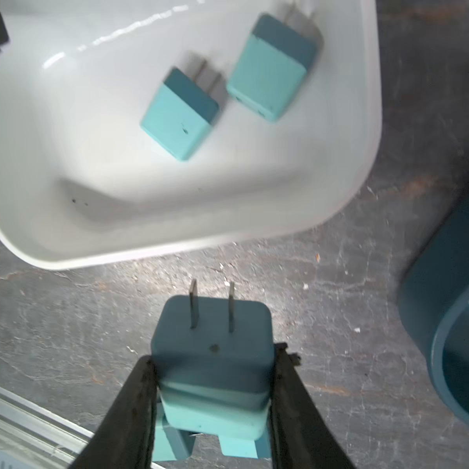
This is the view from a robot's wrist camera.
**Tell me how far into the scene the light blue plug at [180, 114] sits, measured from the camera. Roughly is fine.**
0.18 m

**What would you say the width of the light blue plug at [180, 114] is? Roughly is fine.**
0.04 m

